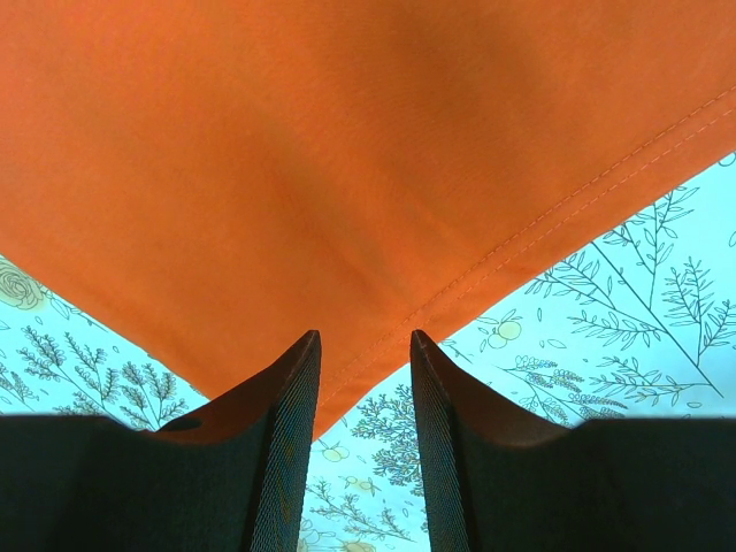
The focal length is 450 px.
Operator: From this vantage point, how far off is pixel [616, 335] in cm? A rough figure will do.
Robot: 19
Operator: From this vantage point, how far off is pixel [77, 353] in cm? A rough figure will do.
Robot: 22
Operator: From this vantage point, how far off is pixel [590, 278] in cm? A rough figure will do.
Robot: 18
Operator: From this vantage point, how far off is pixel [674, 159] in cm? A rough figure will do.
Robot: 15
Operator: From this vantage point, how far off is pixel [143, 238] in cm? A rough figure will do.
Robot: 19
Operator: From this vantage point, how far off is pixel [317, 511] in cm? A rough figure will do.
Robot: 28
